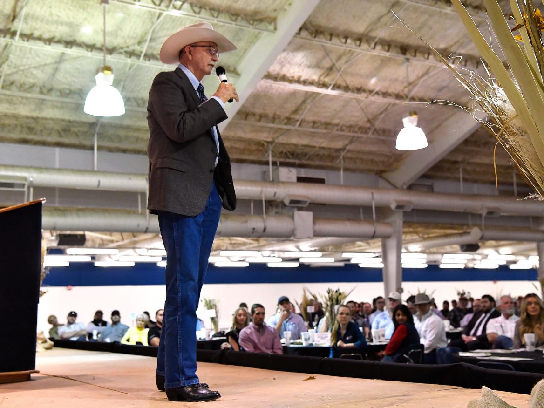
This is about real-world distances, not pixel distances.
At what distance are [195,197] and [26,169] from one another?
7.20 meters

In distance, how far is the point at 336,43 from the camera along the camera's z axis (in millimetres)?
8140

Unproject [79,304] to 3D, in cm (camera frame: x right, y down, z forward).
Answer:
(-573, 299, 1830)

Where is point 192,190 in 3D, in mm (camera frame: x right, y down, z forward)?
(-249, -41, 1913)

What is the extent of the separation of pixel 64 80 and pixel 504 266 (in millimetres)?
20865

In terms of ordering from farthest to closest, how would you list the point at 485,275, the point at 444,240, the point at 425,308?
the point at 485,275, the point at 444,240, the point at 425,308

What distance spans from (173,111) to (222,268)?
1847cm

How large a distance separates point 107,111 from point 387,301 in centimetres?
714

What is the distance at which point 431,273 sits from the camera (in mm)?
23103

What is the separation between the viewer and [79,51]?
24.6 ft

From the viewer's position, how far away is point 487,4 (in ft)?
3.44

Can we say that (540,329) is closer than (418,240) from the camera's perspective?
Yes

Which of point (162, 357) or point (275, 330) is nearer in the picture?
point (162, 357)

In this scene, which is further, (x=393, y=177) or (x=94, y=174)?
(x=393, y=177)

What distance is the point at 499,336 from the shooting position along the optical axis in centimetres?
609

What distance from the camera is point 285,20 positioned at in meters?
7.52

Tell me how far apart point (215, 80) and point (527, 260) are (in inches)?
704

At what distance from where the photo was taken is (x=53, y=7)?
7014 millimetres

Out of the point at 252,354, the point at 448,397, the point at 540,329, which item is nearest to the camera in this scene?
the point at 448,397

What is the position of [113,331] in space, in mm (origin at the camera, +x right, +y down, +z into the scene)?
(-3193, 2582, 12398)

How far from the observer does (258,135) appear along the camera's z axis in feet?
35.3

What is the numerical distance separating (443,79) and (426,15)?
179cm

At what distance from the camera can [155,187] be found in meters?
1.91
